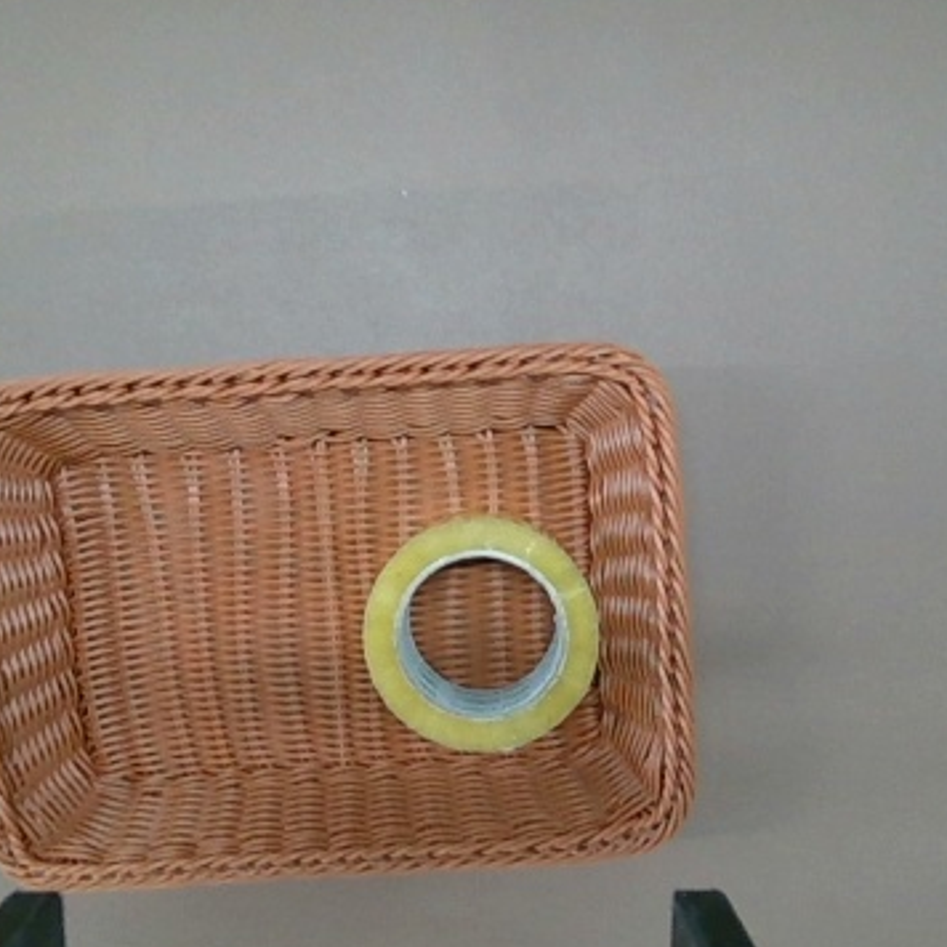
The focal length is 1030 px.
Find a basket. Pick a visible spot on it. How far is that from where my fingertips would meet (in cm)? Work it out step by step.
Where the fingertips would meet: at (371, 914), depth ≈ 16.4 cm
Basket: at (3, 647), depth ≈ 49.5 cm
Forward = object depth - fingertip depth = 49.5 - 16.4 = 33.1 cm
Right of the fingertips ≈ -19.8 cm
Down from the fingertips ≈ -0.3 cm
Total distance = √(forward² + right² + down²) = √(33.1² + (-19.8)² + (-0.3)²) = 38.6 cm
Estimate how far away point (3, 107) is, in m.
0.517
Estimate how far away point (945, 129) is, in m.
0.520
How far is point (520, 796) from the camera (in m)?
0.521
